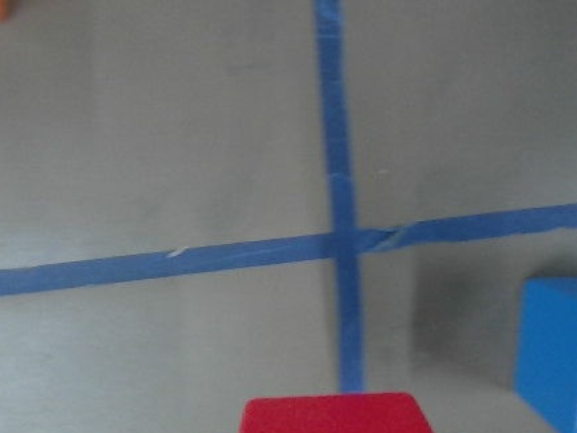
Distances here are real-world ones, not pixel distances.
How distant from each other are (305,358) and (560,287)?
101 mm

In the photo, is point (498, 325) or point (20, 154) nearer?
point (20, 154)

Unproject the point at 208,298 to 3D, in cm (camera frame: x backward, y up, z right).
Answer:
(-24.0, -3.2, -3.1)

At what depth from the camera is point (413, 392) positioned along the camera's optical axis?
25.2 centimetres

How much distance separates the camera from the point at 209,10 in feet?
0.745

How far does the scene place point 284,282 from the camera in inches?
9.50

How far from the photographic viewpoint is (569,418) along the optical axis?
0.692 ft

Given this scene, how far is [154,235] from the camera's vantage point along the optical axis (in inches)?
9.25

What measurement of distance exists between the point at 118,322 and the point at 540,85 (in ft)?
0.609

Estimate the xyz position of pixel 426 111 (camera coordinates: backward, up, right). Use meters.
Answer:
(-0.238, 0.040, 0.052)

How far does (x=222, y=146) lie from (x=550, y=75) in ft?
0.420

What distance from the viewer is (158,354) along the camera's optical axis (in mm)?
241

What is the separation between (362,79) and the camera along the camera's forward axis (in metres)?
0.235

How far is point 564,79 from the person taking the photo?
0.242 metres

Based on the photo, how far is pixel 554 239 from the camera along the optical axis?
0.818 feet

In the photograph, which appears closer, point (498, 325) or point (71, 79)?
point (71, 79)

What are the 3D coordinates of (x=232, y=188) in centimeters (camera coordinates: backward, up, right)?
(-23.5, 1.1, -2.1)

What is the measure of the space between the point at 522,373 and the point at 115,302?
0.163 metres

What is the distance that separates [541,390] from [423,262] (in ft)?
0.212

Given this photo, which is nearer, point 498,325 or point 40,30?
point 40,30

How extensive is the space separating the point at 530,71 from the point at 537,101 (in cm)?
1.1
